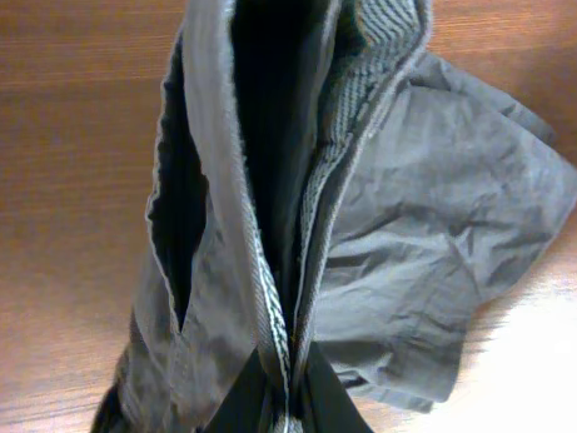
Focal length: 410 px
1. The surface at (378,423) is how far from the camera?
about 367 millimeters
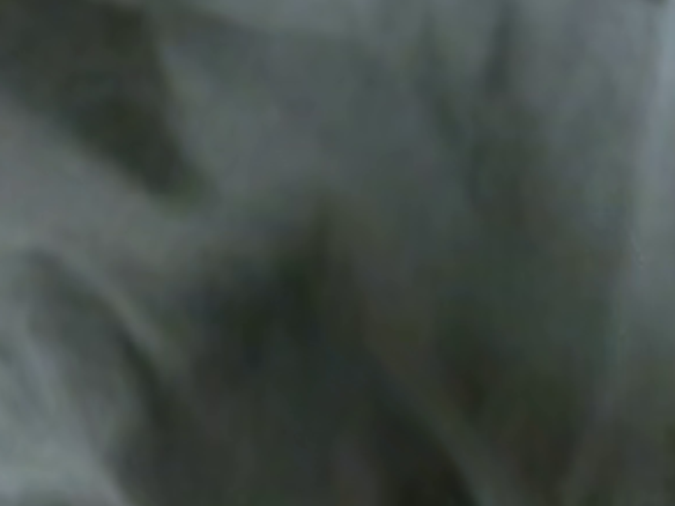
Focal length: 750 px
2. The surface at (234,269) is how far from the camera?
about 130 millimeters
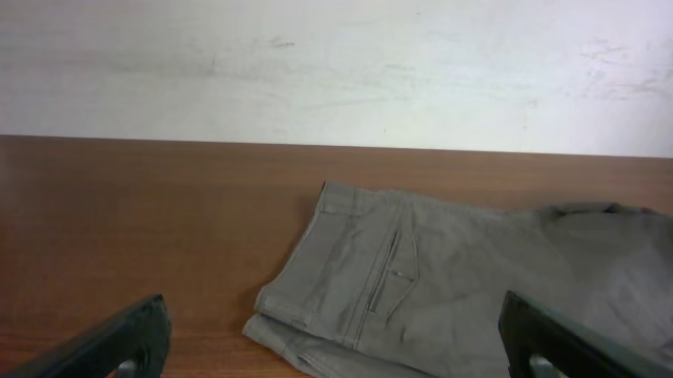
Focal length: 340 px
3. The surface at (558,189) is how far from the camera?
about 539 millimeters
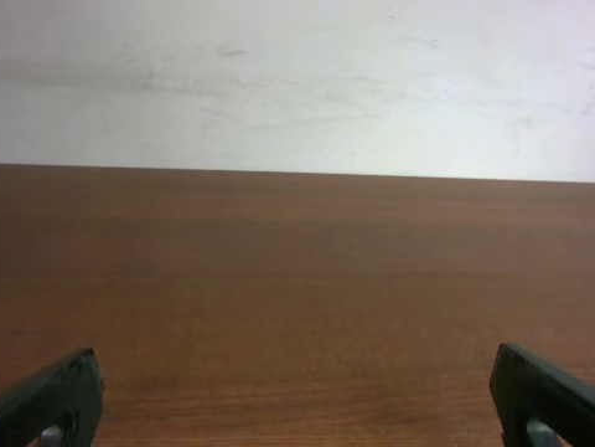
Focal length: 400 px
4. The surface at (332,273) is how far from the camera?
about 411 millimeters
